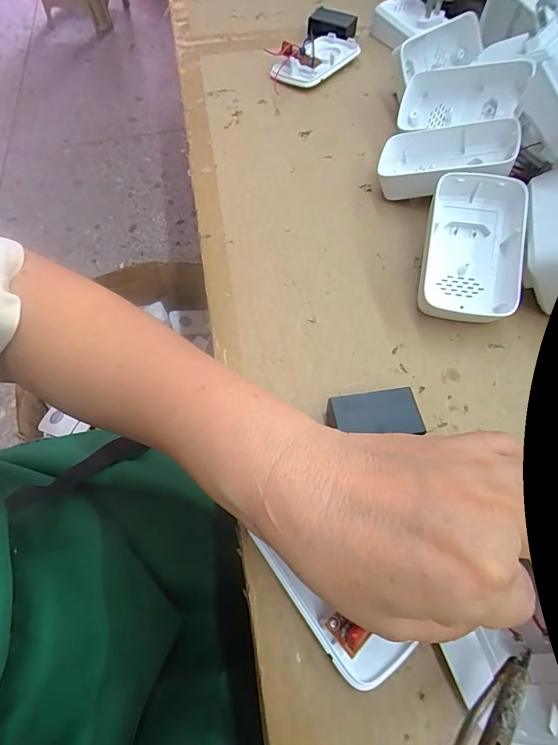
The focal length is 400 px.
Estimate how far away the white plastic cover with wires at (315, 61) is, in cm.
40.5
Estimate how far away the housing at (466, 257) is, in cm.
26.5
